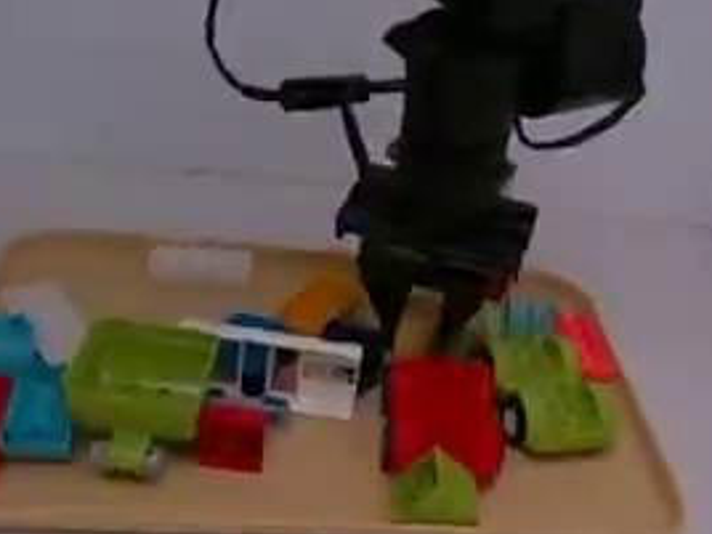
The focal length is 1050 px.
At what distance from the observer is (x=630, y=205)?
2.813 feet

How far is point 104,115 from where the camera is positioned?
0.80m

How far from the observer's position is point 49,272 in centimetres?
66.0

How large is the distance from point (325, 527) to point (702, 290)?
40.7 centimetres

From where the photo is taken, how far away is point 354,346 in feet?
1.84

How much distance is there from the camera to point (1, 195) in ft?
2.46

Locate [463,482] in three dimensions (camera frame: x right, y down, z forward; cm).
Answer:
(5.3, 10.5, 50.0)

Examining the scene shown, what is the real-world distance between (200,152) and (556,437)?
0.39m

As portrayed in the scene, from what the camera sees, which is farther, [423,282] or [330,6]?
[330,6]

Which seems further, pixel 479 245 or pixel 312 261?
pixel 312 261

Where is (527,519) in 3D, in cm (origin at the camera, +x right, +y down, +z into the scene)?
(8.7, 12.8, 51.4)

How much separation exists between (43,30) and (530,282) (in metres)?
0.38

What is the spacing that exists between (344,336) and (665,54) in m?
0.38

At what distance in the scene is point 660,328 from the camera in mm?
707

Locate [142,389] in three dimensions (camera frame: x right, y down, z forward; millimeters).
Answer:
(-102, 59, 508)

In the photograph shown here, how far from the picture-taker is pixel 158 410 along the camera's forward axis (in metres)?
0.50

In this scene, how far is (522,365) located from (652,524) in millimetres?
120

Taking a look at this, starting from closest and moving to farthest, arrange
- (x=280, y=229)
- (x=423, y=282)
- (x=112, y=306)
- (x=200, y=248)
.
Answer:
1. (x=423, y=282)
2. (x=112, y=306)
3. (x=200, y=248)
4. (x=280, y=229)

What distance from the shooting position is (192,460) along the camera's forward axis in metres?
0.52

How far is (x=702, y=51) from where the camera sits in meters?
0.80

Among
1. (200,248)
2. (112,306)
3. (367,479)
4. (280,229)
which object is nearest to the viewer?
(367,479)

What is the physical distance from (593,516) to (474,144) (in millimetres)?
199

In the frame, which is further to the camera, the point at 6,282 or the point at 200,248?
the point at 200,248
